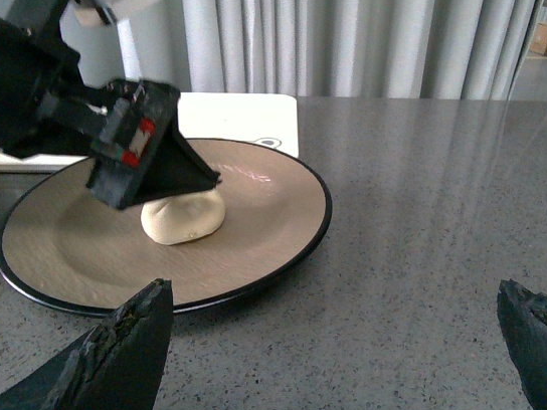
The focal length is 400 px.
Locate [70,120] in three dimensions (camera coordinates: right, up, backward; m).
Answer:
(-0.098, 0.041, -0.198)

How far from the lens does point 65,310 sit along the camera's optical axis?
20.4 cm

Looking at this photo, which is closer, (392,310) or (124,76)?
(392,310)

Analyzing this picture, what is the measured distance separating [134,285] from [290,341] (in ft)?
0.339

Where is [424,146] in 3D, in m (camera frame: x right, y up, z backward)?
(0.197, 0.077, -0.512)

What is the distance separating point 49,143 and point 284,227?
153 millimetres

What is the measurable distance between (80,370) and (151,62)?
2.270ft

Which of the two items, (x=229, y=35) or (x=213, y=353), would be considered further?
(x=229, y=35)

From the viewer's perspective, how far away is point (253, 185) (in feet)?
1.153

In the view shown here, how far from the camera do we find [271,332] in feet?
0.817

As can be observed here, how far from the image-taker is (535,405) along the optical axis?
85mm

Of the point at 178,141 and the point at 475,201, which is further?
the point at 475,201

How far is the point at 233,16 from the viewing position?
0.629 m

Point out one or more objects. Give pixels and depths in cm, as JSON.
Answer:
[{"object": "grey table", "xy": [454, 208], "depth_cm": 37.6}]

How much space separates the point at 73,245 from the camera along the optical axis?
0.277 m

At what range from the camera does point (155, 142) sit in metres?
0.214

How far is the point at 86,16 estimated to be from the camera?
0.210m

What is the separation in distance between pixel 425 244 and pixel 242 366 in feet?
0.604
